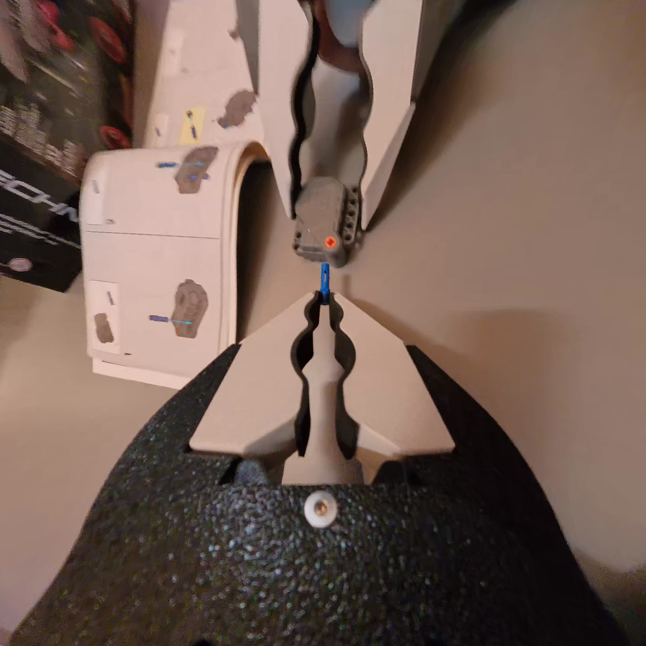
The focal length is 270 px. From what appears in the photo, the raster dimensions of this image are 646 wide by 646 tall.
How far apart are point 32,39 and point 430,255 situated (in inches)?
11.83

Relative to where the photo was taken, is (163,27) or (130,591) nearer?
(130,591)

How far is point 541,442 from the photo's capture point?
13.9 cm

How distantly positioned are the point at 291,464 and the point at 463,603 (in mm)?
140

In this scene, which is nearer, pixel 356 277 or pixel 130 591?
pixel 130 591

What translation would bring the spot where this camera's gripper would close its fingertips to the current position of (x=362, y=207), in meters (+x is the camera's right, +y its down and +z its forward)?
(0.024, -0.055, 0.010)

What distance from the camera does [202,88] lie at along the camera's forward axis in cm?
24.0

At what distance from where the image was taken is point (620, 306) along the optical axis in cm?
14.1

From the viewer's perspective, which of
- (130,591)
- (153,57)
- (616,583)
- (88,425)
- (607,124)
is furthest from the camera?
(153,57)

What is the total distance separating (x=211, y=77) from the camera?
23.9 cm

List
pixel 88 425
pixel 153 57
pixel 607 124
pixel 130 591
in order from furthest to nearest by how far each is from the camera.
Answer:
pixel 153 57, pixel 88 425, pixel 607 124, pixel 130 591

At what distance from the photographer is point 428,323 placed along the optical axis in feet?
0.533

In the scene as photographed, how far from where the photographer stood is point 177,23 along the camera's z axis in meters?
0.264

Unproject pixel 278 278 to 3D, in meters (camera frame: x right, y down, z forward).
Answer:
(-0.032, -0.032, 0.192)

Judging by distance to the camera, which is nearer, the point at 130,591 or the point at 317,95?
the point at 130,591

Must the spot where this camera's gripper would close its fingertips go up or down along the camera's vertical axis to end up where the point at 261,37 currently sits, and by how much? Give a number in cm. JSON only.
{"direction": "up", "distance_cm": 12.4}

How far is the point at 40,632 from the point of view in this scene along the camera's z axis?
0.040 meters

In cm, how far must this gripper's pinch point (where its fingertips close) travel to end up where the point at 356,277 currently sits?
3.7

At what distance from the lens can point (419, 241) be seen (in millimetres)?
172

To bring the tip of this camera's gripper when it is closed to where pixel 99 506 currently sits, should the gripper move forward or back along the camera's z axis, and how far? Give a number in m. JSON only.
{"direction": "back", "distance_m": 0.099}

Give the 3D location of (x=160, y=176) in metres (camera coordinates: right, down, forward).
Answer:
(-0.109, -0.099, 0.183)

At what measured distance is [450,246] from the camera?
0.549 ft

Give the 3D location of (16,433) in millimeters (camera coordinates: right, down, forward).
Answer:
(-252, 91, 224)

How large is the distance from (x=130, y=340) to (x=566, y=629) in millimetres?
243

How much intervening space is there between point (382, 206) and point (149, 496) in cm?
18.7

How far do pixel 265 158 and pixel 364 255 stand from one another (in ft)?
0.355

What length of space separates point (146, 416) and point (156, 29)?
37.1 cm
